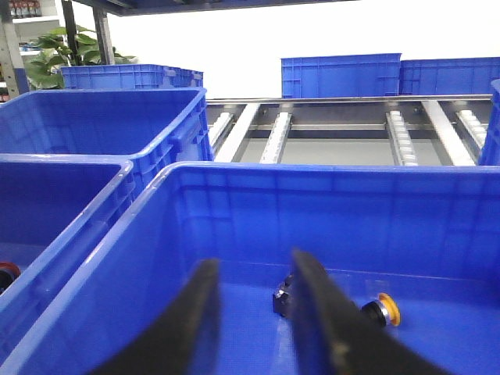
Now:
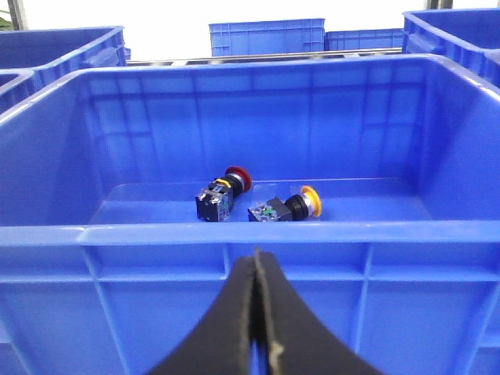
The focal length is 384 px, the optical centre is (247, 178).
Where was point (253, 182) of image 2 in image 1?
[327, 270]
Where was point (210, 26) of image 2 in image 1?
[282, 60]
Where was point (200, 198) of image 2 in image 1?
[277, 296]
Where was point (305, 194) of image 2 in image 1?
[382, 301]
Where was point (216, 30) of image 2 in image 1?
[288, 64]
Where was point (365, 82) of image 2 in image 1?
[452, 192]
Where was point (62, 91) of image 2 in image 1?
[158, 192]
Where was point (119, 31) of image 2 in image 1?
[203, 95]
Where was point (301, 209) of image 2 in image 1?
[377, 318]
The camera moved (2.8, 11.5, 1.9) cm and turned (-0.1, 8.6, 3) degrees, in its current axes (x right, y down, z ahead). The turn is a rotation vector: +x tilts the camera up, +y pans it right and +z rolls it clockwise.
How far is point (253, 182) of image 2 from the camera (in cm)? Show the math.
Match in image 1: (327, 270)
Lens distortion: small
Corrected for the turn = (327, 270) rotated by (0.1, -8.6, -3) degrees = (273, 265)
Shift in y = 265 - 182 = 83 px
Pixels from centre = 265 - 178 = 87 px
Depth = (focal length · move down - pixels from centre · move ahead) / shift = (384 · 11.5 - 87 · 1.9) / 83 = (4416 - 165.3) / 83 = 4250.7 / 83 = 51.2 cm
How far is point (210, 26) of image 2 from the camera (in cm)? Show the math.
Match in image 1: (282, 60)
Lens distortion: small
Corrected for the turn = (282, 60) rotated by (0.1, -8.6, -3) degrees = (218, 59)
Shift in y = 59 - 26 = 33 px
Pixels from centre = 59 - 178 = -119 px
Depth = (focal length · move down - pixels from centre · move ahead) / shift = (384 · 11.5 - (-119) · 1.9) / 33 = (4416 - (-226.1)) / 33 = 4642.1 / 33 = 140.7 cm
